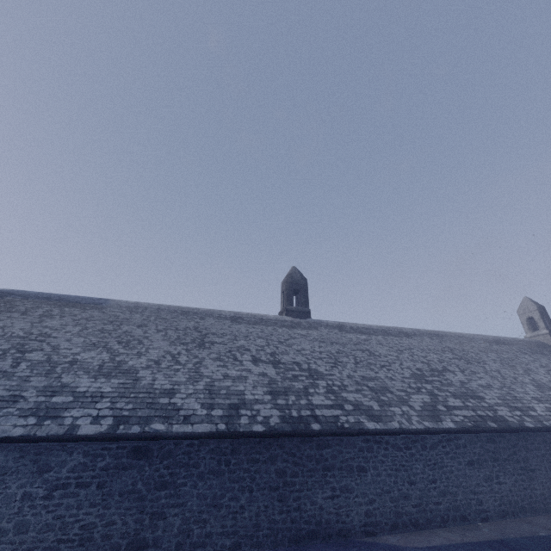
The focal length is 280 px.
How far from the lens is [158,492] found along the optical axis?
7.55 meters

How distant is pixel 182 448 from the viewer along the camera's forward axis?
8.12 metres

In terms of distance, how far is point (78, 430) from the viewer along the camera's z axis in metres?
7.59

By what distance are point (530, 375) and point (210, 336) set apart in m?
19.1

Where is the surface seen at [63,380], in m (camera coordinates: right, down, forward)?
(-7.07, 3.49, 9.18)

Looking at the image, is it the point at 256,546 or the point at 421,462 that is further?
the point at 421,462

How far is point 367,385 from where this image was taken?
12.5m

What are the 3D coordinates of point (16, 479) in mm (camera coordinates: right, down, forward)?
(-6478, 5098, 6898)

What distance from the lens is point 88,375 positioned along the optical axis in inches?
377

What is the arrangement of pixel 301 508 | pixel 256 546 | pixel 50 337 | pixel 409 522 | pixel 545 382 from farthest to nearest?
pixel 545 382 > pixel 50 337 > pixel 409 522 > pixel 301 508 > pixel 256 546

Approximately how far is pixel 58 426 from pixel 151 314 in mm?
7671

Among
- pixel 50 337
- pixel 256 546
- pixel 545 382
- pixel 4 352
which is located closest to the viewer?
pixel 256 546

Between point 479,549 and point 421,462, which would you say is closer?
point 479,549

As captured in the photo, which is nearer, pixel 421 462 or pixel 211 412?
pixel 211 412

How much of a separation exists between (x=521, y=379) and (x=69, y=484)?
21.5 meters

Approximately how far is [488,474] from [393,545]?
5.30 metres

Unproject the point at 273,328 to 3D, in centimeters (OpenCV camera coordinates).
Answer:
(-13, 317, 1648)

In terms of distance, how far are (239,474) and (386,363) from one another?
978 centimetres

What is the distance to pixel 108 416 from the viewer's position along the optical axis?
26.9ft

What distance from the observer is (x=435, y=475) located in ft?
32.4

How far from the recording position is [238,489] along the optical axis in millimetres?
8086

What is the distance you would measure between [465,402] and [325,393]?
6.84 metres

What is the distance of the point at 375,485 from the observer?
9.20 meters
